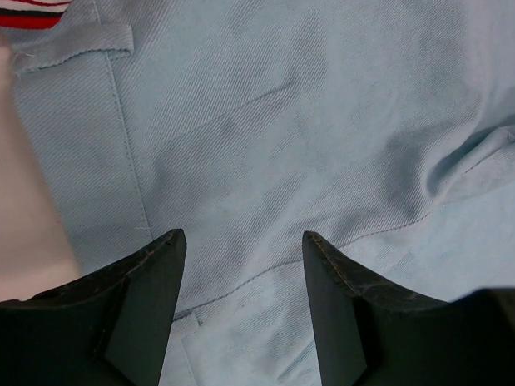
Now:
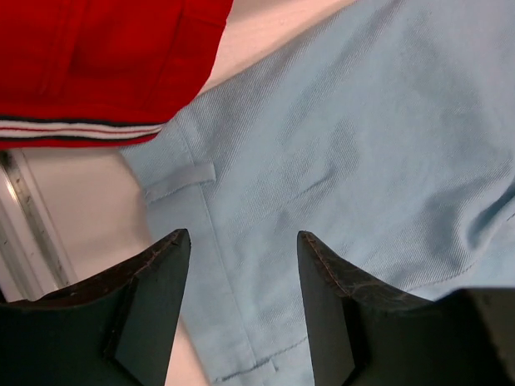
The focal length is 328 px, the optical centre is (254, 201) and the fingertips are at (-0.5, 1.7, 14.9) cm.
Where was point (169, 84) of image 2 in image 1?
out of view
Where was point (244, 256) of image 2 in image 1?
[168, 175]
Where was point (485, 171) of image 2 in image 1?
[452, 114]
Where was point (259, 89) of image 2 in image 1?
out of view
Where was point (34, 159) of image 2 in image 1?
out of view
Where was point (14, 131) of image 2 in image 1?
out of view
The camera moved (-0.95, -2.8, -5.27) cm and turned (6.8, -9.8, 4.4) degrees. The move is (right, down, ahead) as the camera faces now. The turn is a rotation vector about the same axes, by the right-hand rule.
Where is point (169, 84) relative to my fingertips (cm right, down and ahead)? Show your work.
In image 1: out of view, so can't triangulate
Depth by eye ≈ 15.6 cm
Right of the camera = (x − centre x) × depth / focal length = (169 − 254) × 15.6 / 328 = -4.0 cm
Down from the camera = (y − centre y) × depth / focal length = (84 − 201) × 15.6 / 328 = -5.6 cm
From the fingertips = (right, down, depth) − fingertips = (-4.0, -5.6, 15.6) − (-0.5, 1.7, 14.9) = (-3.5, -7.3, 0.7) cm
Is that point where the fingertips would close? no
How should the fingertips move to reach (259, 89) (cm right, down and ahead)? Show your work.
In image 1: out of view, so can't triangulate
Depth by eye ≈ 23.5 cm
Right of the camera = (x − centre x) × depth / focal length = (259 − 254) × 23.5 / 328 = 0.4 cm
Down from the camera = (y − centre y) × depth / focal length = (89 − 201) × 23.5 / 328 = -8.0 cm
From the fingertips = (right, down, depth) − fingertips = (0.4, -8.0, 23.5) − (-0.5, 1.7, 14.9) = (0.9, -9.7, 8.6) cm
Is that point where the fingertips would close? no
